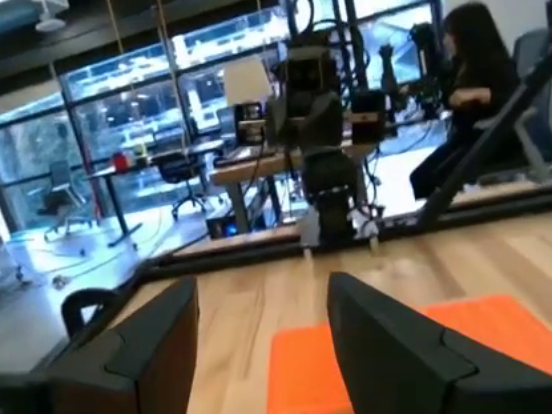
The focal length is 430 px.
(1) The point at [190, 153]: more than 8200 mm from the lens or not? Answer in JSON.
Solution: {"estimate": false}
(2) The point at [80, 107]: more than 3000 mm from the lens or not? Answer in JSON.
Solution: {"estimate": true}
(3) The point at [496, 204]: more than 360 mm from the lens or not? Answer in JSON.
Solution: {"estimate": true}
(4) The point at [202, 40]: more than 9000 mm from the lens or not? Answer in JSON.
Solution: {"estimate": false}
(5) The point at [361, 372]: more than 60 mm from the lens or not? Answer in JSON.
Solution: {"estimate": true}
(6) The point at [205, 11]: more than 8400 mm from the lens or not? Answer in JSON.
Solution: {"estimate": false}
